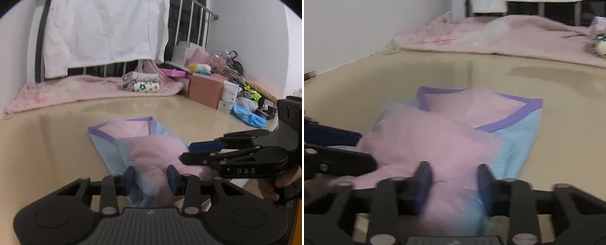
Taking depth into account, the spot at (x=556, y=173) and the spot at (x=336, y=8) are 587 mm apart.
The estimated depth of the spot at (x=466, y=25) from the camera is 768 mm.
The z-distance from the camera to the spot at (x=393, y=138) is 193 mm.
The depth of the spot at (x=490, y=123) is 258 mm.
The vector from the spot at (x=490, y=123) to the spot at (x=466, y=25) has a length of 605 mm.
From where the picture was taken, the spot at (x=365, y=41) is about 617 mm away.
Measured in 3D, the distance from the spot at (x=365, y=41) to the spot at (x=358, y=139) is 503 mm.
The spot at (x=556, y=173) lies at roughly 188 mm from the camera.
